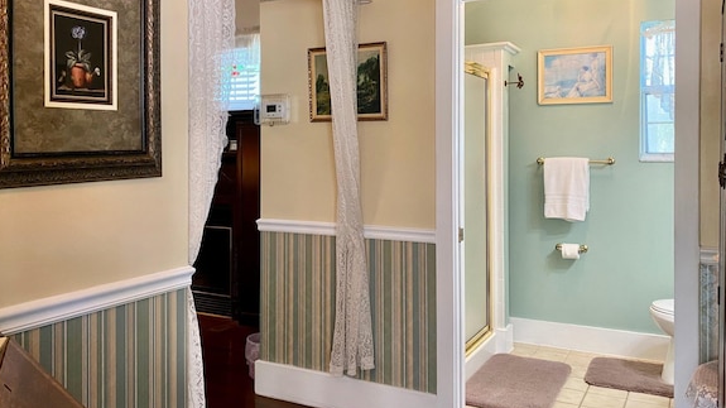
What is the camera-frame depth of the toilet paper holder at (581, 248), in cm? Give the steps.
Edges: (555, 246), (588, 249)
Physical size parallel to the image plane ≈ 22.9 cm
Apparent size = √((588 - 555)² + (249 - 246)²) = 33 px
Focal length ≈ 590 px
Distance = focal length × physical size / apparent size = 590 × 22.9 / 33 = 409.4 cm
